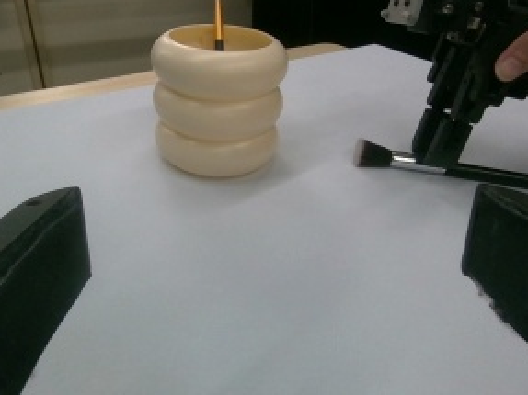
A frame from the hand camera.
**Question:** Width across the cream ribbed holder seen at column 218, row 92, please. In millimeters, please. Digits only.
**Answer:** 97

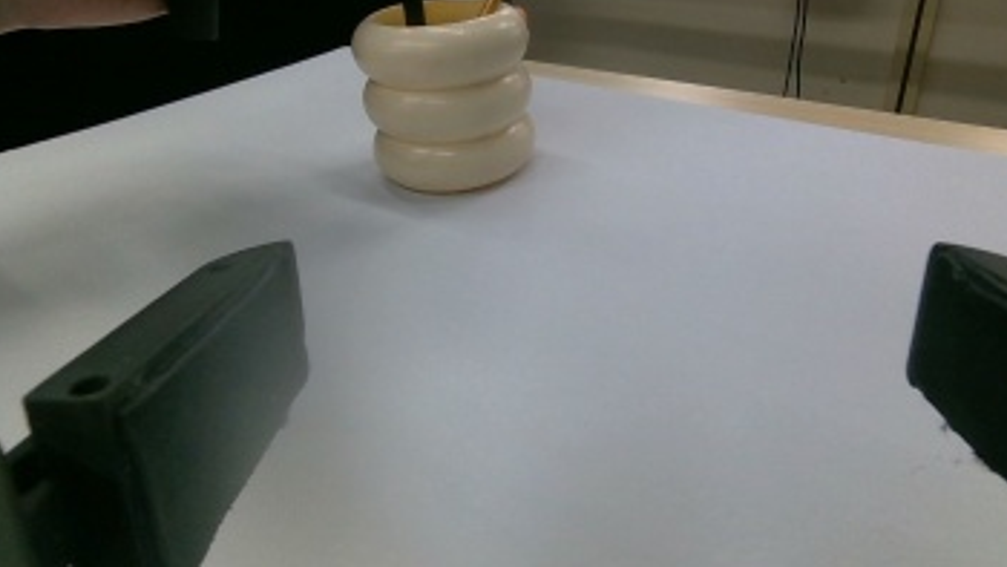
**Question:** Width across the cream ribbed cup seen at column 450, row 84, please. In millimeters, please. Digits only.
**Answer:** 97

